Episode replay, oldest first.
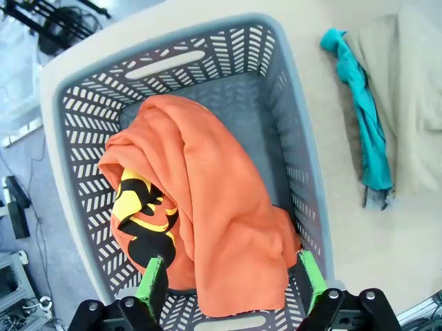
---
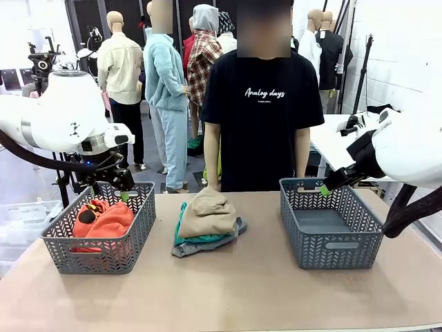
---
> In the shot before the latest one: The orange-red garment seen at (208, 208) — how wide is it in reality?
15.6 centimetres.
